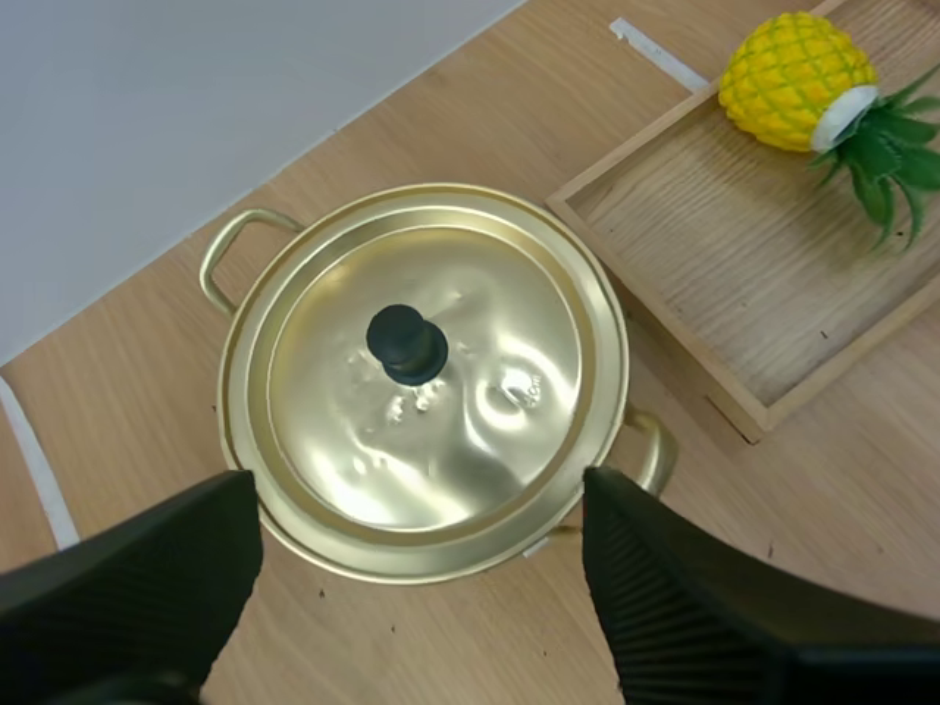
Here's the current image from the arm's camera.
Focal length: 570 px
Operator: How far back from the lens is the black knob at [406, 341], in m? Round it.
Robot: 0.21 m
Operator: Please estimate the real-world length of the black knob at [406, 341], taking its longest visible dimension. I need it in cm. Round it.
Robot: 3 cm
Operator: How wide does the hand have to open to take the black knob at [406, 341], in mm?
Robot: 24 mm
